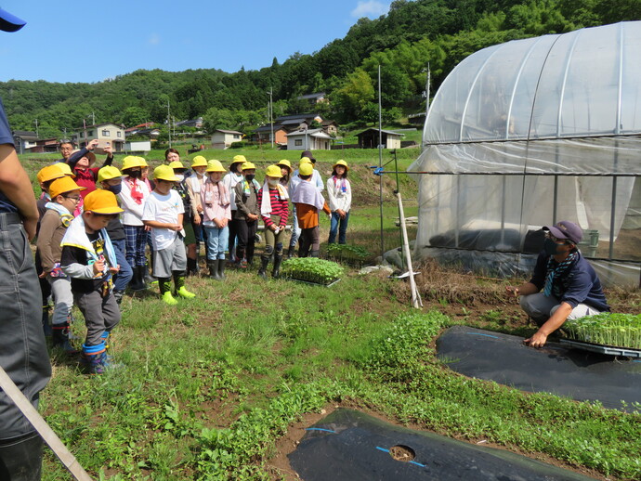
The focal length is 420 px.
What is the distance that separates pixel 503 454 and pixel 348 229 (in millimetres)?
9903

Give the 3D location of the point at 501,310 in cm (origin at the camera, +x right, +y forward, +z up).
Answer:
(268, 618, -104)

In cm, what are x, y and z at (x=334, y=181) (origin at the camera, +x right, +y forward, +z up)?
(30, 877, 124)

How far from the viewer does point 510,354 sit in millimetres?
4371

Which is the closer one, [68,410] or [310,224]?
[68,410]

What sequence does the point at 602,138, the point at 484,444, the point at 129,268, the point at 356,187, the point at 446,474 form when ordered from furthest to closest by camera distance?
the point at 356,187
the point at 602,138
the point at 129,268
the point at 484,444
the point at 446,474

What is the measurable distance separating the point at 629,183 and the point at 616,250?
3.56 ft

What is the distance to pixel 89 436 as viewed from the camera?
314 cm

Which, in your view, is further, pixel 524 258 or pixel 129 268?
pixel 524 258

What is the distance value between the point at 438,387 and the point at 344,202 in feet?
17.6

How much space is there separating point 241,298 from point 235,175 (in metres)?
2.69

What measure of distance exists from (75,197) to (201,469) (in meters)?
3.13

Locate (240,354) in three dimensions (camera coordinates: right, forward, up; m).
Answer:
(-0.91, 4.70, -1.28)

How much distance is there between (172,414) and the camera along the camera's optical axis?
343 cm

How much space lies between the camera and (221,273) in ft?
23.9

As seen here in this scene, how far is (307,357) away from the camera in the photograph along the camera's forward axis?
4789 mm

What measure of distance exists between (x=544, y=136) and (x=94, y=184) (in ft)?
23.9

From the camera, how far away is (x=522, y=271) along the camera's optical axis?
7297 millimetres

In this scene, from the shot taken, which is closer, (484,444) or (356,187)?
(484,444)

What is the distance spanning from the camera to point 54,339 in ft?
14.6

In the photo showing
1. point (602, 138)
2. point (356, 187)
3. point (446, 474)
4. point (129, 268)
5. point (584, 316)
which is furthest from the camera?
point (356, 187)

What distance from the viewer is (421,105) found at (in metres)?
65.9

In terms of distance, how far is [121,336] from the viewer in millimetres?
4848
